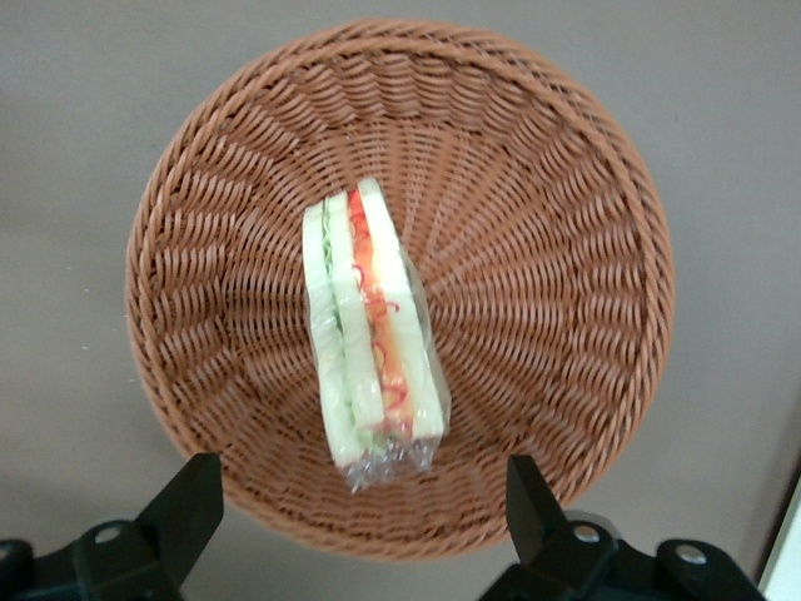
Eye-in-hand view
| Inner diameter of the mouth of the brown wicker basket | 27cm |
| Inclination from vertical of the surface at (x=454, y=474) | 32° |
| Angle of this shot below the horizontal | 81° |
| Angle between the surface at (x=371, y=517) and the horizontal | 58° |
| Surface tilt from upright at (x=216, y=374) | 29° |
